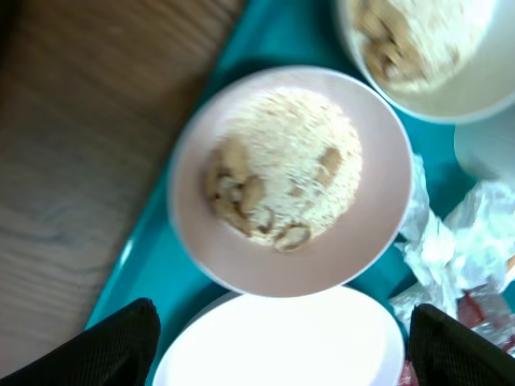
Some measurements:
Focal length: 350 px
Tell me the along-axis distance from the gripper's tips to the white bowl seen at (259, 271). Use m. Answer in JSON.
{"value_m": 0.090}
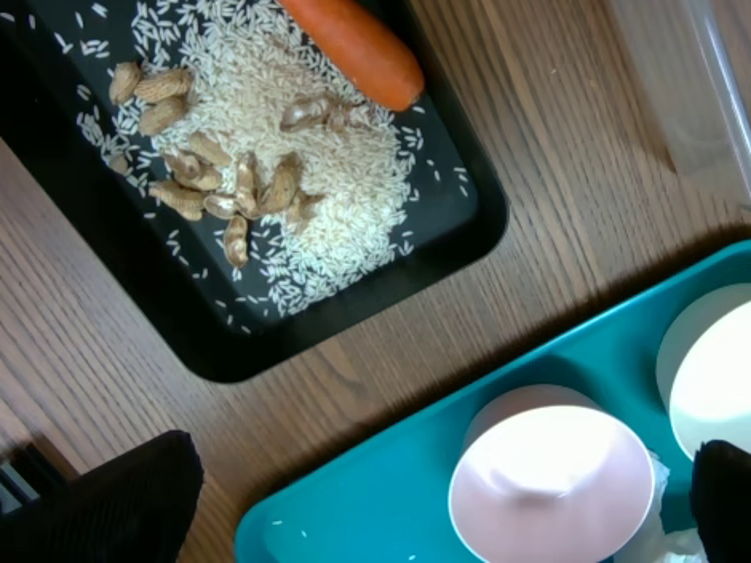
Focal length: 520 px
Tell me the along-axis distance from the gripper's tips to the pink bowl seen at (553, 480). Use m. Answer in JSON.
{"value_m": 0.182}
